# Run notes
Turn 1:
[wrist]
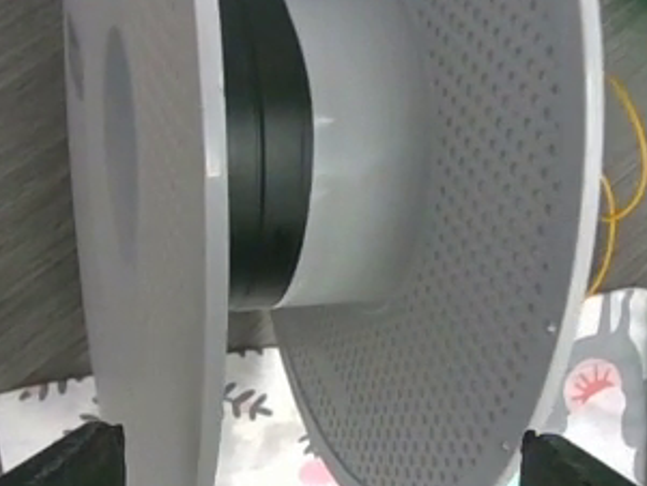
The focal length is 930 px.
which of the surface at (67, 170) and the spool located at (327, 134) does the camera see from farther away The surface at (67, 170)
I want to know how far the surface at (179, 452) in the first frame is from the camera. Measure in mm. Roughly 163 millimetres
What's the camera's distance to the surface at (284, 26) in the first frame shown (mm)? Roughly 203 millimetres
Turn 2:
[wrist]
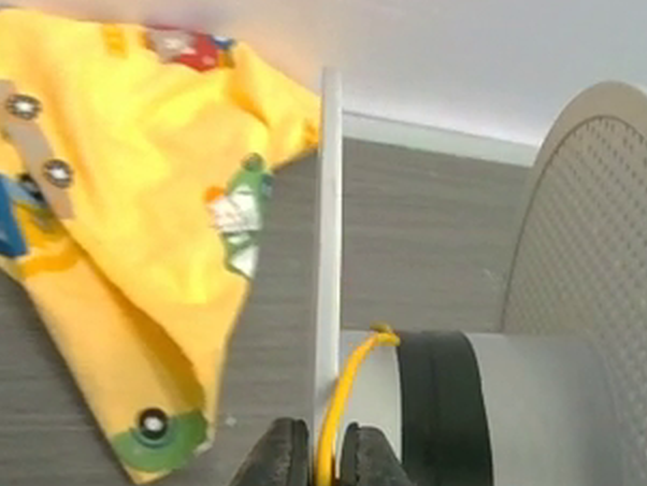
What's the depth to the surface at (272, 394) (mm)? Roughly 534 millimetres
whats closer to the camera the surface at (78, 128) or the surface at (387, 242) The surface at (78, 128)
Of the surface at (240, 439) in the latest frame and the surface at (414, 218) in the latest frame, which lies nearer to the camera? The surface at (240, 439) in the latest frame
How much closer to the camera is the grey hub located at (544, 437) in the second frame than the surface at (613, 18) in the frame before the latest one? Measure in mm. 205 millimetres
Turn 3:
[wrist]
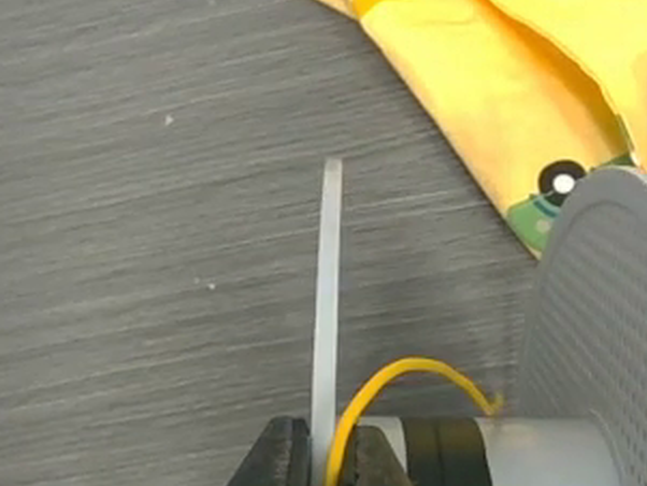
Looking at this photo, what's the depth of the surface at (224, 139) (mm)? Roughly 375 millimetres
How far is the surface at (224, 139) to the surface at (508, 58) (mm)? Roughly 113 millimetres
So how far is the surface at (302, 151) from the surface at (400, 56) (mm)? Roughly 52 millimetres
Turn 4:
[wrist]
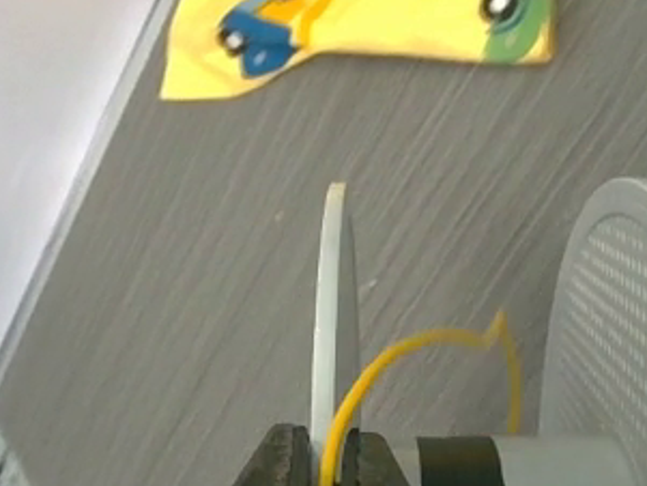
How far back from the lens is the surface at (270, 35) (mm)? Roughly 468 millimetres
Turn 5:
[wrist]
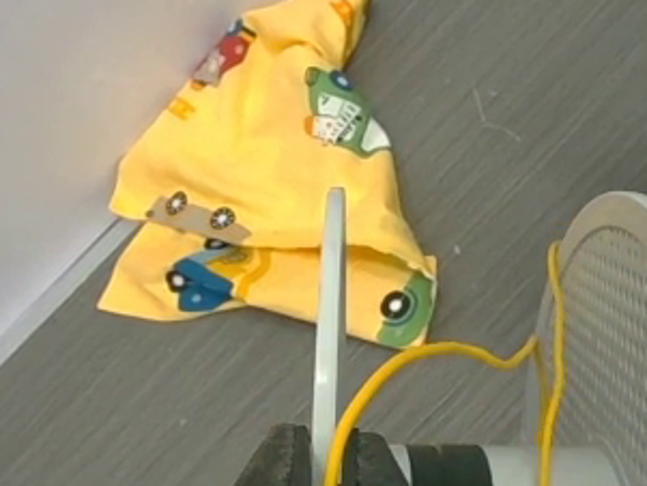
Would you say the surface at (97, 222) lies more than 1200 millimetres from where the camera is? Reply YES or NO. NO
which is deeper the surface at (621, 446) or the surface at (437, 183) The surface at (437, 183)
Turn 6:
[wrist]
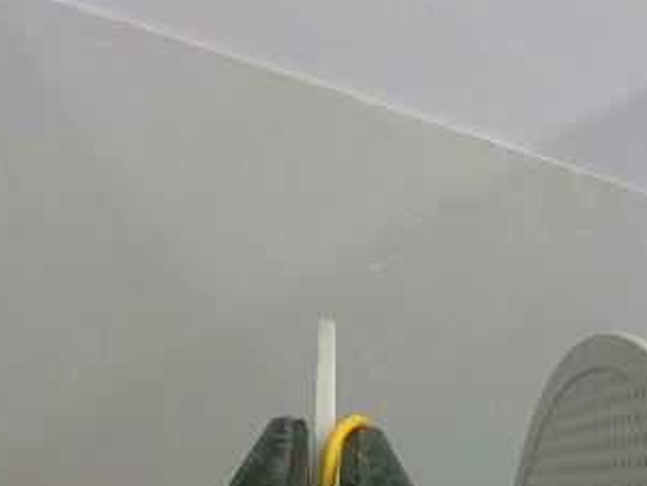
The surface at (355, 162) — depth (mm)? Roughly 719 millimetres
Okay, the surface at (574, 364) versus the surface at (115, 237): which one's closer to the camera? The surface at (574, 364)
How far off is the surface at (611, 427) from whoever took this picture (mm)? Roughly 180 millimetres
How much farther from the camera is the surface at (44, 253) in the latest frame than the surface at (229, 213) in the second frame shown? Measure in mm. 104 millimetres
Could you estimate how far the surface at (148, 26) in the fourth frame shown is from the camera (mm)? Roughly 588 millimetres
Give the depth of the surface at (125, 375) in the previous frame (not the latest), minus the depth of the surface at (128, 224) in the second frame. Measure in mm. 90 millimetres
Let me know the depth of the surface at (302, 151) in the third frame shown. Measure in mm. Roughly 368 millimetres
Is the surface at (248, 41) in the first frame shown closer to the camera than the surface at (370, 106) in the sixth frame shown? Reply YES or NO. YES
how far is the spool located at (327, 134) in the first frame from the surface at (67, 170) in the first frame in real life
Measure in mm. Roughly 147 millimetres
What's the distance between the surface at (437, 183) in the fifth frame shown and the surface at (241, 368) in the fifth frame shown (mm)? Roughly 169 millimetres
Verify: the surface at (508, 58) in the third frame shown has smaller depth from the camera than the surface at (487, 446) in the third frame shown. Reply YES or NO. NO
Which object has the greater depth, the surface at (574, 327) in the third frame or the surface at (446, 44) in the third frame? The surface at (446, 44) in the third frame
